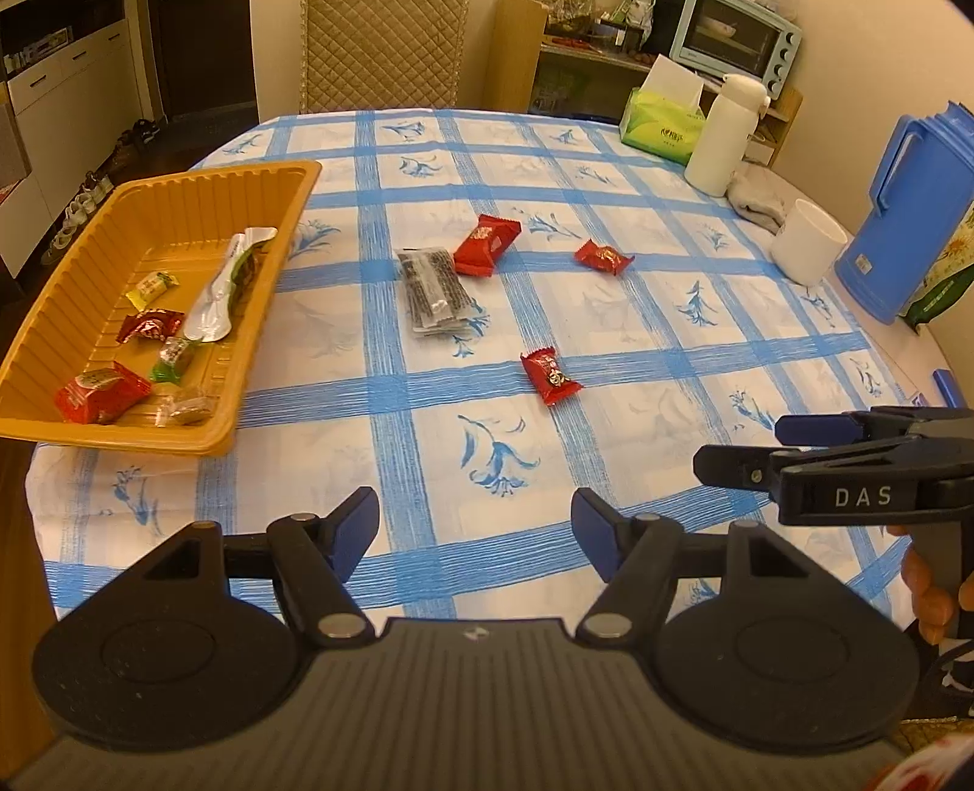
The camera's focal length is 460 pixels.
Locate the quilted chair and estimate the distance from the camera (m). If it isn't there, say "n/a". (x=381, y=55), 0.94 meters
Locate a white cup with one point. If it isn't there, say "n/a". (x=806, y=241)
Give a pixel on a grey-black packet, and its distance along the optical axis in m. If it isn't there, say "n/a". (x=434, y=287), 0.32 meters
